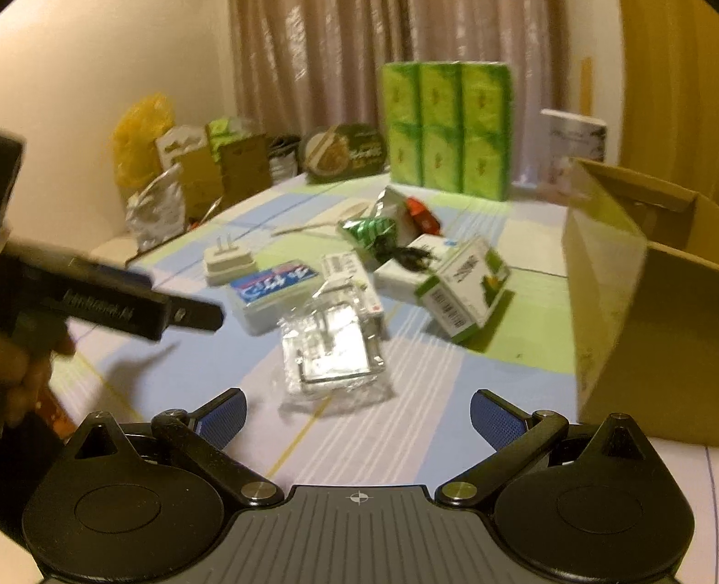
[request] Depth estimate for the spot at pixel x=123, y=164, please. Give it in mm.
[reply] 1250 millimeters
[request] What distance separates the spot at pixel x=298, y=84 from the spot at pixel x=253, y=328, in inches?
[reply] 68.0 inches
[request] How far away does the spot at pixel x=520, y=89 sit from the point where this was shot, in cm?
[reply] 117.8 centimeters
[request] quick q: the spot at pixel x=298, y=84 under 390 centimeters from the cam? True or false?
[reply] True
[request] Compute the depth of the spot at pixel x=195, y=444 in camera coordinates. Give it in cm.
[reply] 6.9 centimeters
